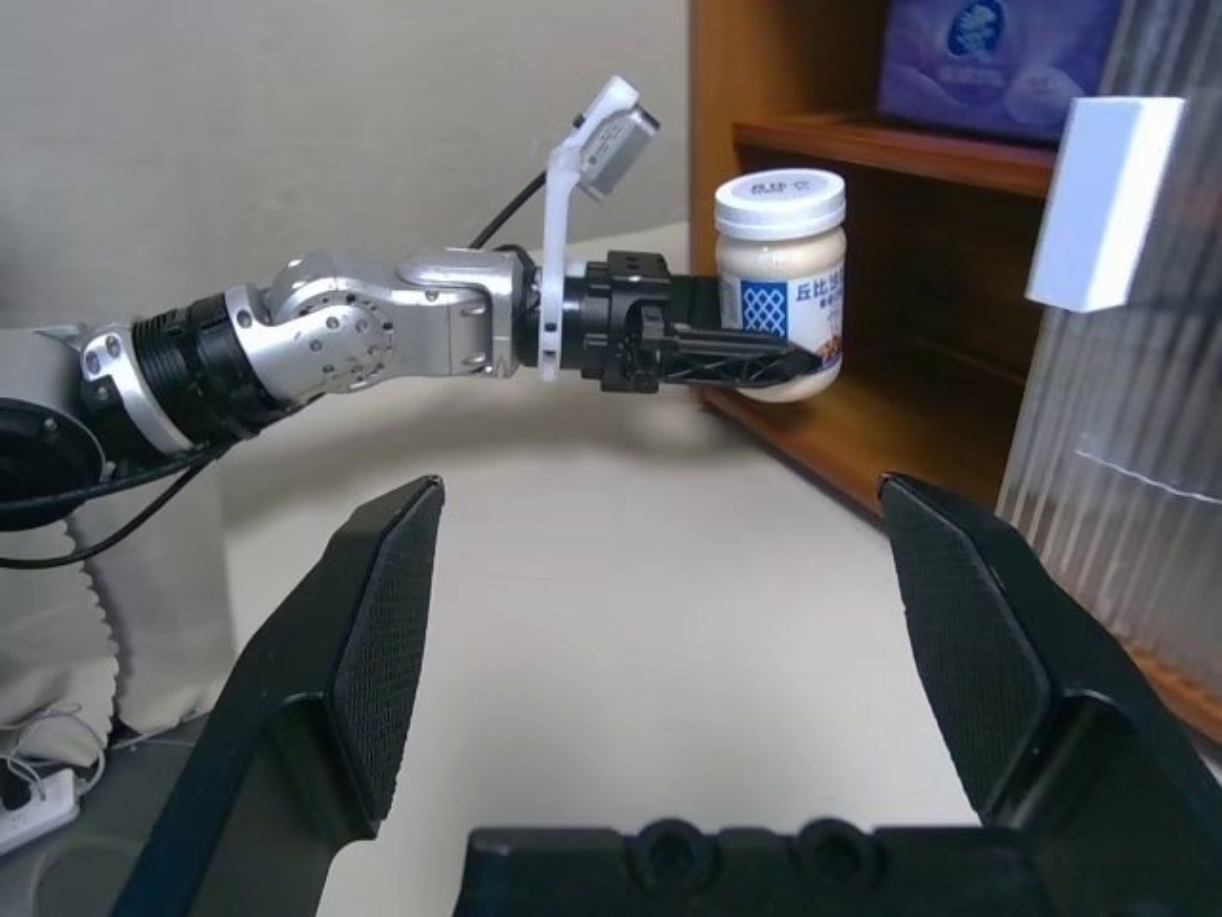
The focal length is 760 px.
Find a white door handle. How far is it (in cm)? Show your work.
Position in the image: (1104, 201)
Edge pixels: (1050, 185), (1152, 212)
Apparent size = sqrt((1152 - 1050)^2 + (212 - 185)^2) = 106 px
Actual size: about 2.8 cm
Depth = focal length * actual size / apparent size = 760 * 2.8 / 106 = 20.1 cm
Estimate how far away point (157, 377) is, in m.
0.30
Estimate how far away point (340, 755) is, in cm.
7.0
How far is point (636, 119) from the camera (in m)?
0.30
